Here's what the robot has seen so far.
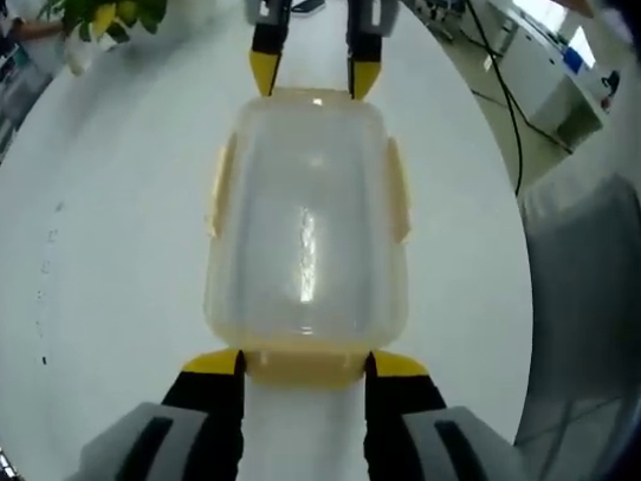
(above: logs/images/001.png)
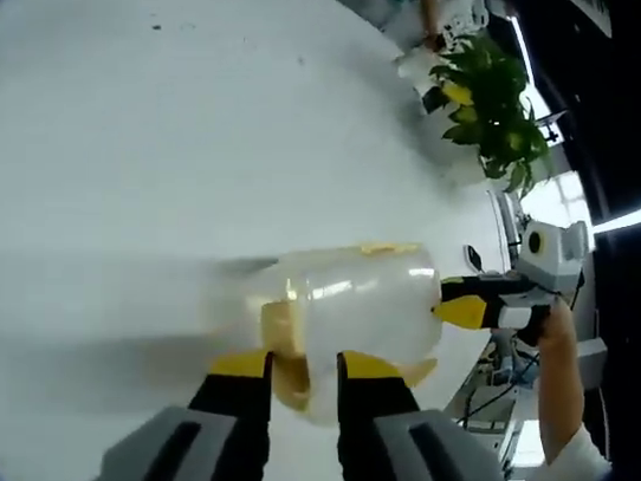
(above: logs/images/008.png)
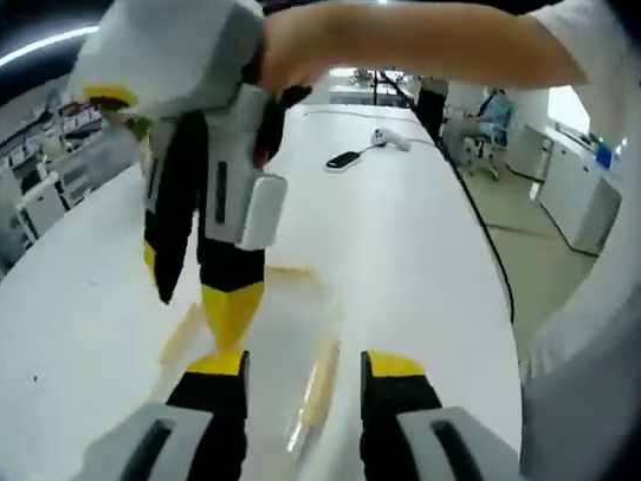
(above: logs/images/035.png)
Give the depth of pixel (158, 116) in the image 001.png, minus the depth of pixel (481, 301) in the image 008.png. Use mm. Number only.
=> 67
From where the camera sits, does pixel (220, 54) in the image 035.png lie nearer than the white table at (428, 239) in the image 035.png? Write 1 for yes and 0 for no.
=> 1
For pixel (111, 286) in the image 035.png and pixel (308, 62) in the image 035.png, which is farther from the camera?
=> pixel (111, 286) in the image 035.png
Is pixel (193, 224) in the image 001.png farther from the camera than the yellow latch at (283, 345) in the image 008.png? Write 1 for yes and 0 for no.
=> 1
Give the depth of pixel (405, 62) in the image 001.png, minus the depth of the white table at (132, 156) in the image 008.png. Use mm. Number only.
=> 170
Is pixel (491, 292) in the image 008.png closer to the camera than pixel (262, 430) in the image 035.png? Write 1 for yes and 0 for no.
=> 0
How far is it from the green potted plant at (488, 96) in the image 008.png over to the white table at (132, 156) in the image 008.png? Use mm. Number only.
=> 538
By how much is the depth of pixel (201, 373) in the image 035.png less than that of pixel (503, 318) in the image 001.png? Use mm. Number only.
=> 121
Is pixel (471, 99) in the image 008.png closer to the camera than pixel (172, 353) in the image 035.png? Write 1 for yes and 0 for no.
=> 0
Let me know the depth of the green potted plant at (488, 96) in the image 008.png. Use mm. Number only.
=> 331
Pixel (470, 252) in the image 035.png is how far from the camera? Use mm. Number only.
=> 323
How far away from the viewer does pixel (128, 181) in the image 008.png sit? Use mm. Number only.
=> 136
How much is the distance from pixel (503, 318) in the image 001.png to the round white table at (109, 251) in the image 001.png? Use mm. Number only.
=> 412
